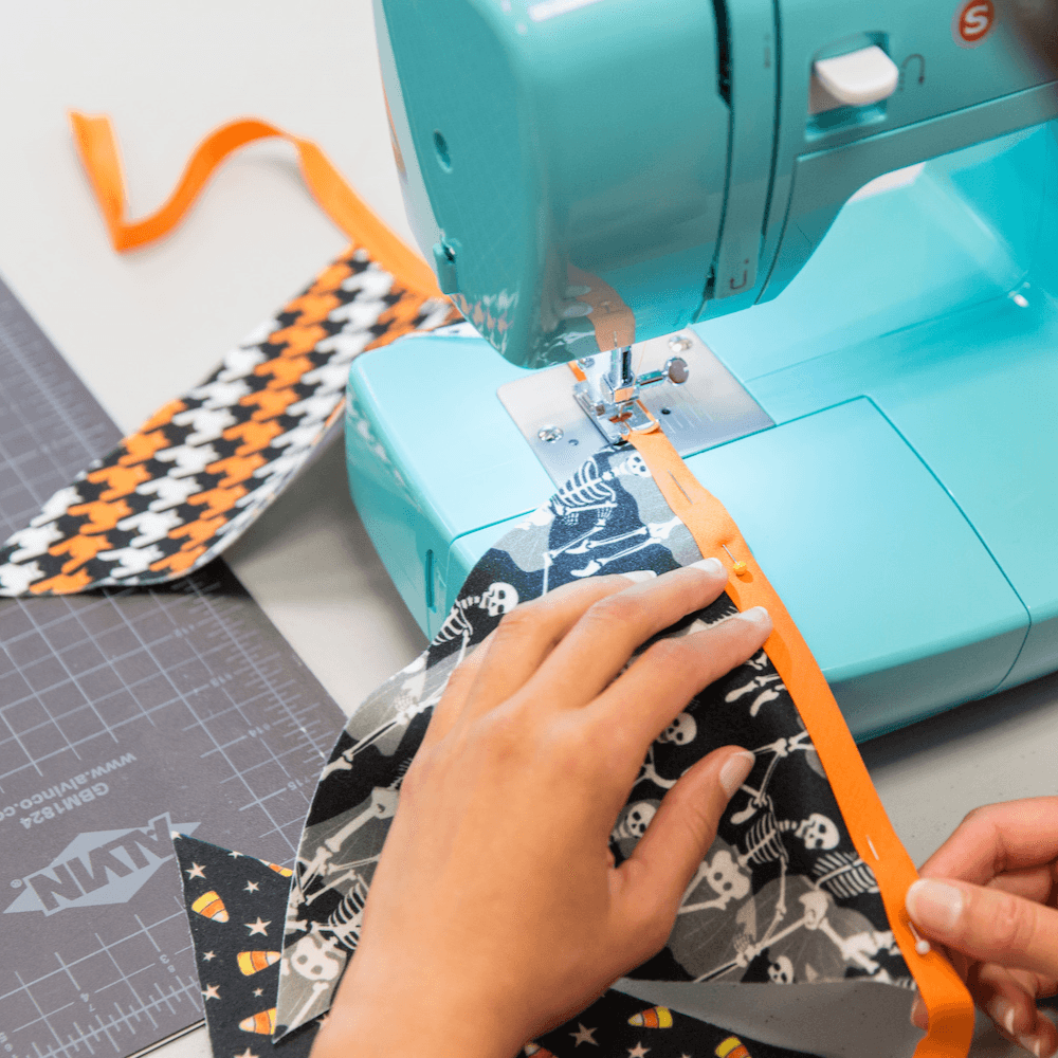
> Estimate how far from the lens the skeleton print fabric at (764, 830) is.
581 millimeters.
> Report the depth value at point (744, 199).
582 millimeters.
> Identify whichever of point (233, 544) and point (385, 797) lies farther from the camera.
Point (233, 544).
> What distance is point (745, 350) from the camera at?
687 millimeters.
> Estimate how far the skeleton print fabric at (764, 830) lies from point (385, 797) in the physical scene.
122 millimeters.
